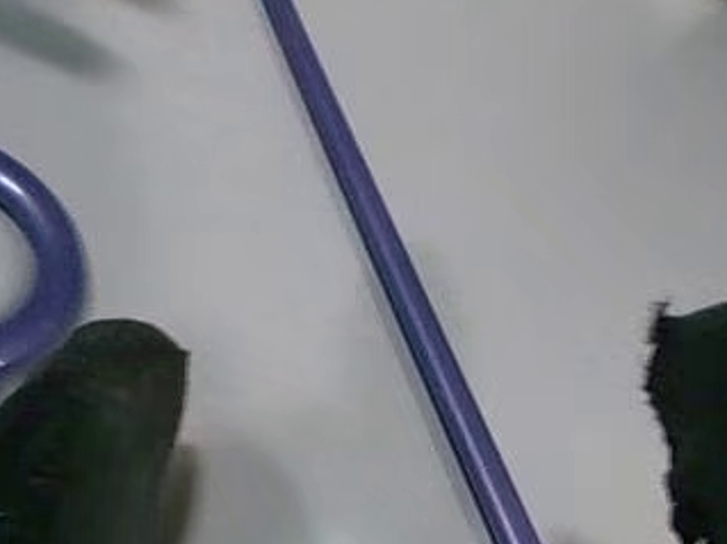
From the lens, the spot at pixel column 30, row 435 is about 3.0 in away.
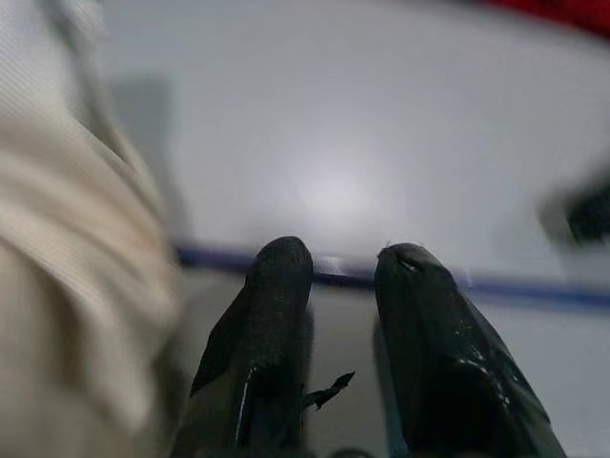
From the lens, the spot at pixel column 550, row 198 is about 5.4 in away.
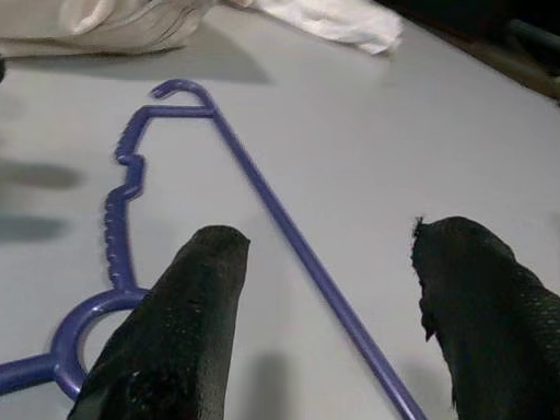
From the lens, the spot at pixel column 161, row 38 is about 11.9 in away.
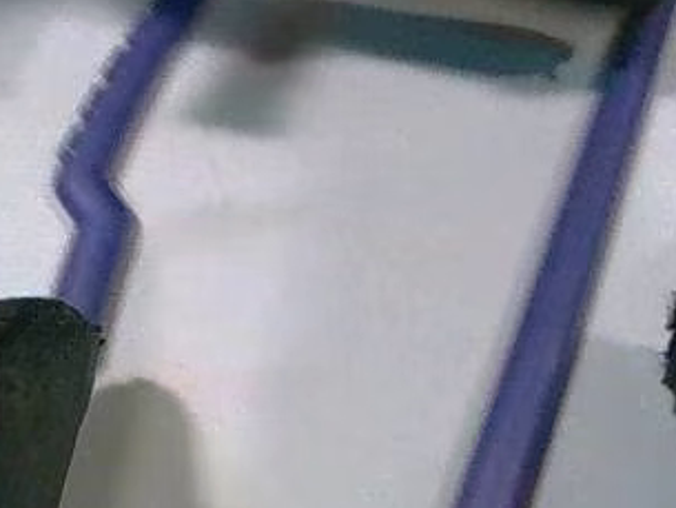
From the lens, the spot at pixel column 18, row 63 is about 6.3 in away.
